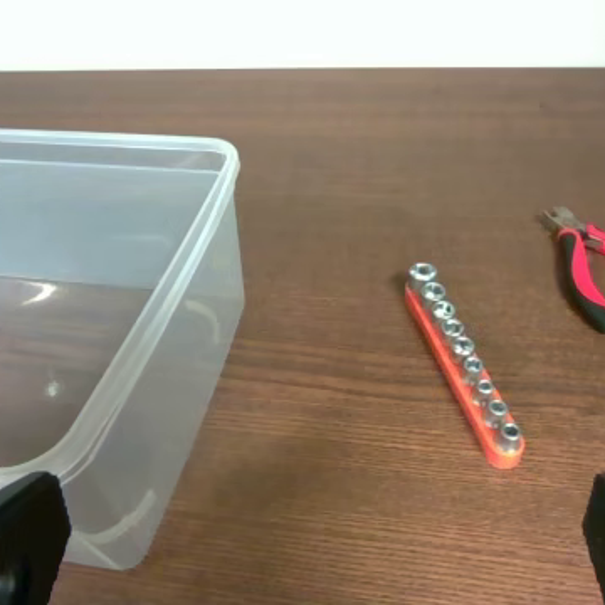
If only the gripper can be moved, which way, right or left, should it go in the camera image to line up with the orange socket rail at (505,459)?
right
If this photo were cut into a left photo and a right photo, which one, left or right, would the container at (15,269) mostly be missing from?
right
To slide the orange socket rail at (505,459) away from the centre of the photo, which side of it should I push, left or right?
left
